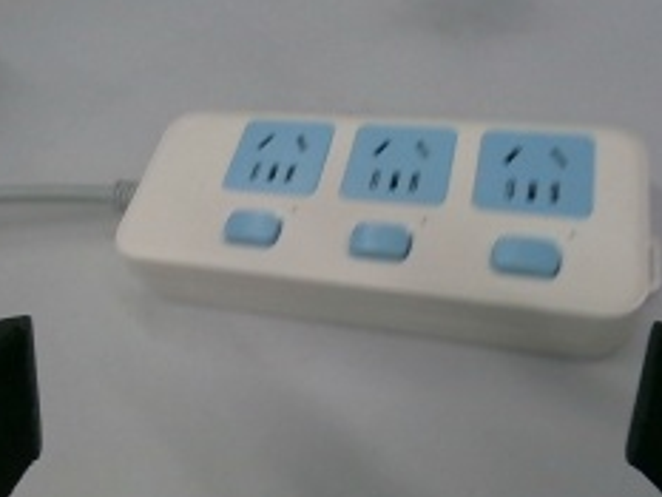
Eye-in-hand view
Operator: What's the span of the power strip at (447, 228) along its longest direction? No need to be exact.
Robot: 0.17 m
